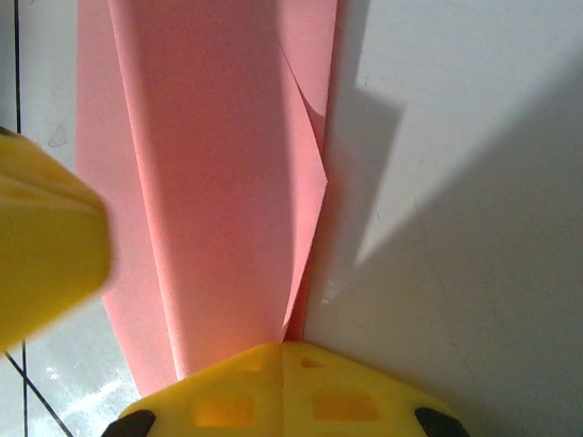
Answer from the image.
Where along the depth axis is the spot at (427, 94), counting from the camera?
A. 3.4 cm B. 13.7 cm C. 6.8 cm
C
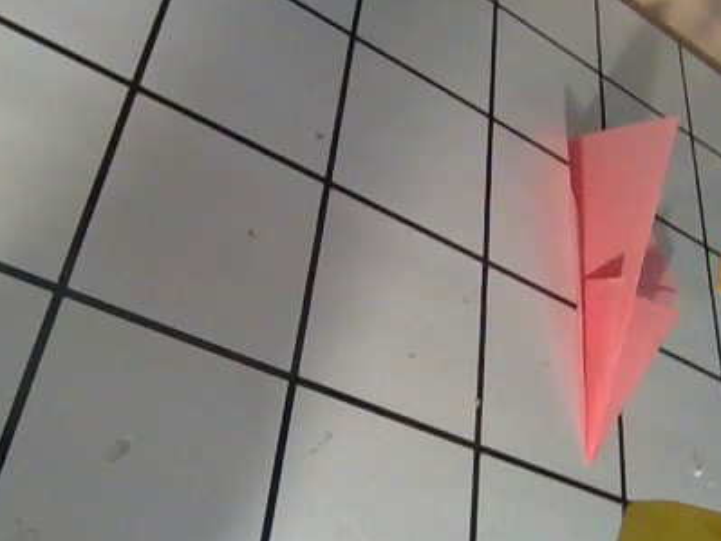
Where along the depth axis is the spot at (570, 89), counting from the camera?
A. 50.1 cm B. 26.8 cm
A
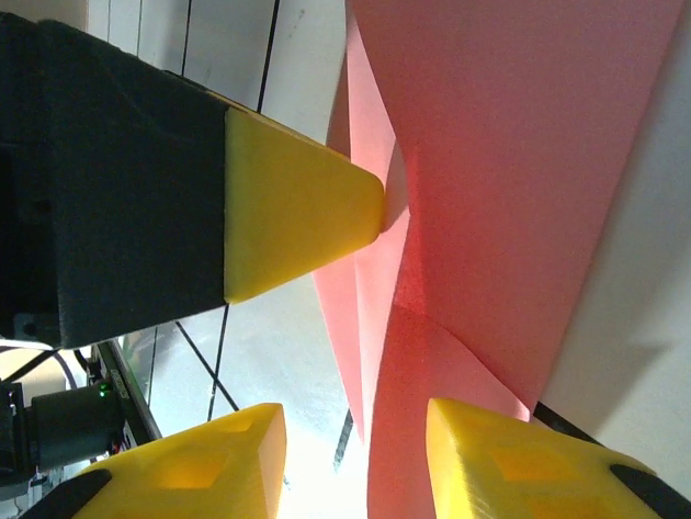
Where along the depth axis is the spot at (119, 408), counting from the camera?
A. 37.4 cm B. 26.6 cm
A
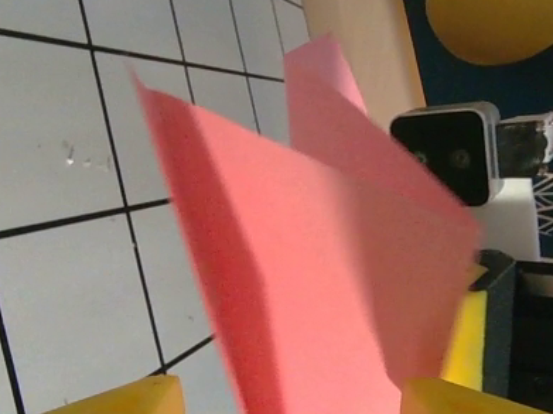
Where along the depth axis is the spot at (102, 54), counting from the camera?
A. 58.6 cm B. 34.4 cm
B
